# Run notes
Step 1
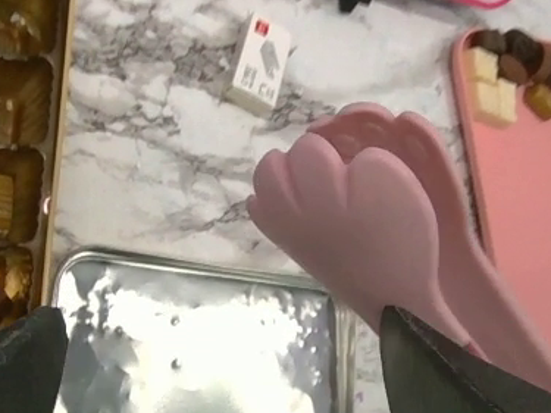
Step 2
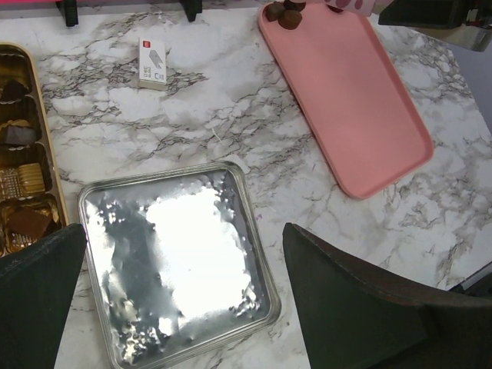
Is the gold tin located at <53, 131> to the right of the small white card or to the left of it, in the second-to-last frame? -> left
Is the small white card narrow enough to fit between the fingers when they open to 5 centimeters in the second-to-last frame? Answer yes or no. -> yes
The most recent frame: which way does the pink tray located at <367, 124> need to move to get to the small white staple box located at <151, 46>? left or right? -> left
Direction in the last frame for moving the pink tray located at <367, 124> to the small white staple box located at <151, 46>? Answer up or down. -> up
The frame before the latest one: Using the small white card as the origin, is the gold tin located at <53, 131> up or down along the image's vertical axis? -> down
